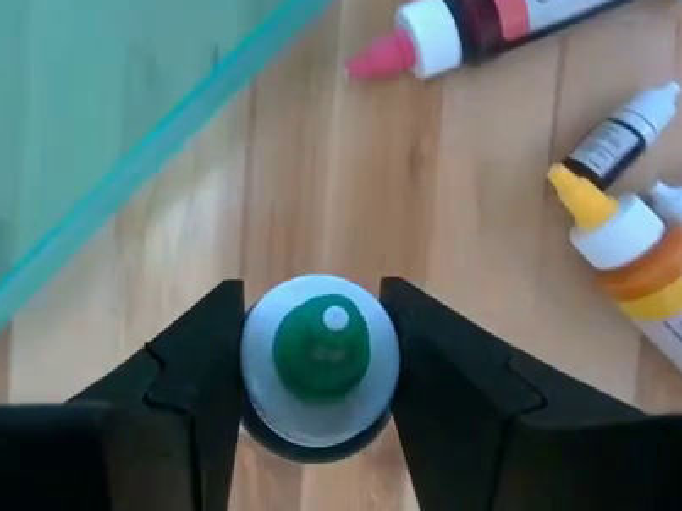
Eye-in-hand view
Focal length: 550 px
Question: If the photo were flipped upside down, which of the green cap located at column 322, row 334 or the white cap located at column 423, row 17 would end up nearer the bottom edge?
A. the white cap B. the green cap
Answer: A

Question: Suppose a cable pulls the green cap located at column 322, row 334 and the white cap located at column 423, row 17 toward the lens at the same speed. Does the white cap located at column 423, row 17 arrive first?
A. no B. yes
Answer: A

